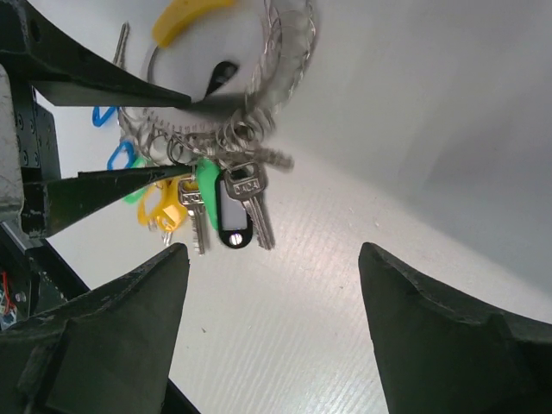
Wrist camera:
Lateral shift needed to align the end effector with the green tag located at x=206, y=168? Round it.
left by 4 cm
What's the along-axis gap between the gripper tips and the yellow tag located at x=166, y=29? Round it.
17 cm
What's the remaining forward stroke to the green tag located at x=206, y=168? Round it.
8 cm
What is the forward (approach-axis) distance from the jaw tips to the small key located at x=245, y=189? Round it.
6 cm
How big is the sideways gap from the hand to the yellow tag located at x=166, y=29, and which way? Round it.
left by 7 cm
